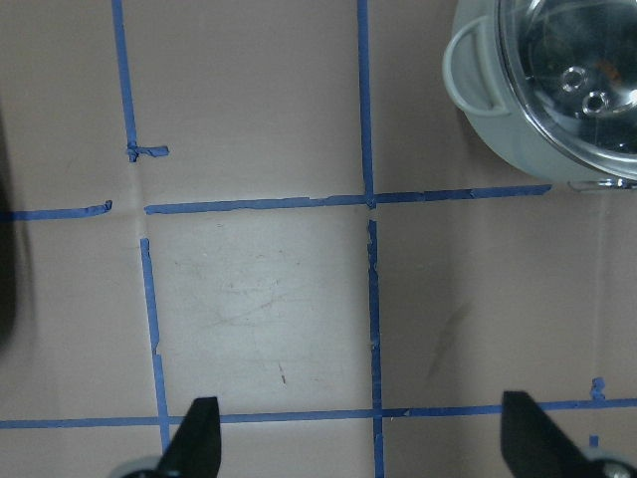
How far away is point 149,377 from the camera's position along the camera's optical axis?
513 millimetres

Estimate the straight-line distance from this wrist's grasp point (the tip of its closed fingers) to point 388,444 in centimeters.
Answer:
40.3

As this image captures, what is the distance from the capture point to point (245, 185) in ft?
1.559

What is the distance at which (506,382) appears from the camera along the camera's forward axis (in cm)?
50.3

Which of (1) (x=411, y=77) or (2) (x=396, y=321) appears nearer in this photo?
(1) (x=411, y=77)

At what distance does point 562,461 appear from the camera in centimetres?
10.9

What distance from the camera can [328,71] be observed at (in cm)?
45.4

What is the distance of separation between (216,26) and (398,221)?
26.5 centimetres

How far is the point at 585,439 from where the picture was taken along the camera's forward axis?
51.2 centimetres

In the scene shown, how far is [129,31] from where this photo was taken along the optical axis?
453mm

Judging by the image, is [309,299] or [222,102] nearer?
[222,102]

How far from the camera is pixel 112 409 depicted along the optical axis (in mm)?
520

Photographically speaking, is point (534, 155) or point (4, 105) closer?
point (534, 155)

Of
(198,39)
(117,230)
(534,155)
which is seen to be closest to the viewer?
(534,155)

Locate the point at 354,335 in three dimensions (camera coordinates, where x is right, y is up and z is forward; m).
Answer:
(0.035, -0.105, 0.499)

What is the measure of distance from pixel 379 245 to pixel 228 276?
6.46 inches

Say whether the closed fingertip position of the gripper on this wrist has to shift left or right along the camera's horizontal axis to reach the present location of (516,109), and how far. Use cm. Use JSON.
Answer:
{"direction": "right", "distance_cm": 12.6}

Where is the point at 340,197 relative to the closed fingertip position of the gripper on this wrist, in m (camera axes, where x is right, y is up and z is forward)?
(0.007, 0.100, 0.315)

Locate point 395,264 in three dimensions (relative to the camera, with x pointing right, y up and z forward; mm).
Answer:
(77, -28, 485)

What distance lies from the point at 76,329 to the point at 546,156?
495 mm

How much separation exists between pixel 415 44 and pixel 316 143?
13.6cm

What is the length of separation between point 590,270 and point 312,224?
29.5 centimetres

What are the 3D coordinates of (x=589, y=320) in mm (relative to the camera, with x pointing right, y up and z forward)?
(284, -87, 490)

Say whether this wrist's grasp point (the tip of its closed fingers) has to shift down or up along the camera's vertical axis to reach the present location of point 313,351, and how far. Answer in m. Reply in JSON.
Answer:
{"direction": "down", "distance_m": 0.065}

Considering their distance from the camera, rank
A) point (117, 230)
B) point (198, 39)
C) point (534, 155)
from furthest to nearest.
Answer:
point (117, 230) → point (198, 39) → point (534, 155)

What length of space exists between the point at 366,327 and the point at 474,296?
119mm

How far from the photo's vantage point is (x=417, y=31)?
447 millimetres
